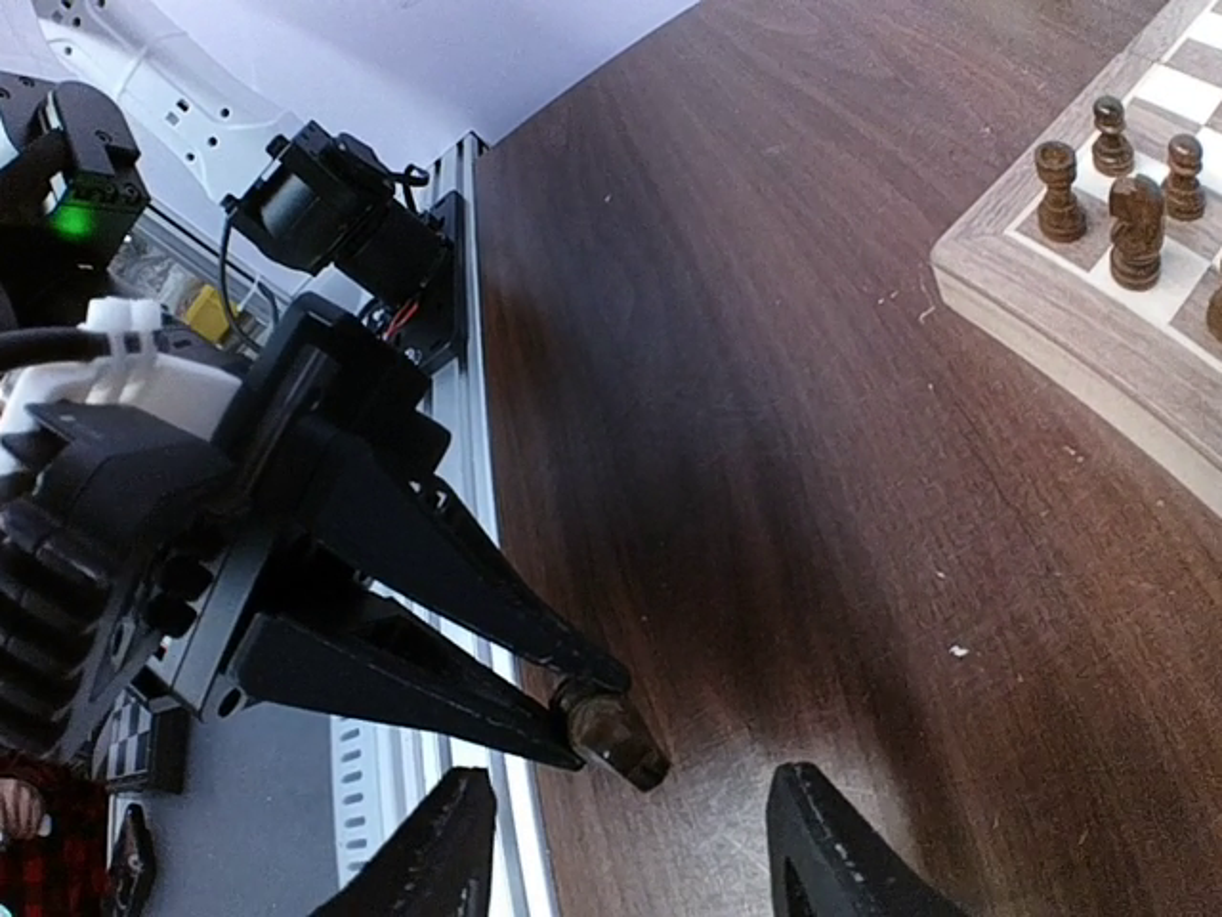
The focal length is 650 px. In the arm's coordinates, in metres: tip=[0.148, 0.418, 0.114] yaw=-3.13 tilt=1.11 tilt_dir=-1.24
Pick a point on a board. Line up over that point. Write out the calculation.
Board: pixel (1138, 354)
Going straight down, the gripper lands at: (822, 808)
Error right in the image ≈ 0.124 m
Error up in the image ≈ 0.093 m
Image right, in the arm's axes = (cos(yaw), sin(yaw)) = (cos(-3.13), sin(-3.13)) = (-1.000, -0.012)
Image up, in the arm's axes = (-sin(yaw), cos(yaw)) = (0.012, -1.000)
Move = error right × image right + error up × image up = 0.124 × (-1.000, -0.012) + 0.093 × (0.012, -1.000) = (-0.123, -0.094) m
Goal = tip + move = (0.148, 0.418) + (-0.123, -0.094) = (0.025, 0.324) m
Distance to move = √((-0.123)² + (-0.094)²) = 0.155 m
Lined up already (within 0.02 m)? 0.155 ≥ 0.02, so no
